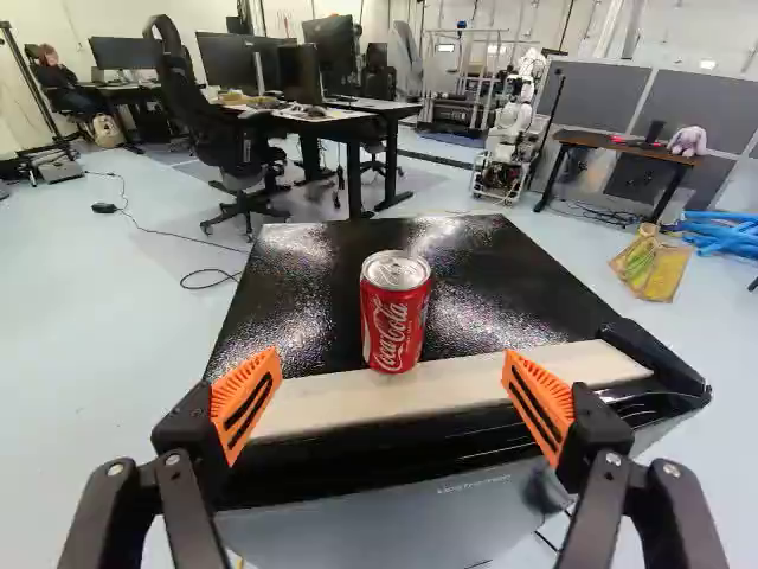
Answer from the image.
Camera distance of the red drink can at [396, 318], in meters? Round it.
Depth: 0.22 meters.

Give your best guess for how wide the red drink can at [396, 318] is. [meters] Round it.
Just about 0.05 meters.

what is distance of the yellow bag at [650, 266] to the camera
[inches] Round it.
It's 66 inches away.

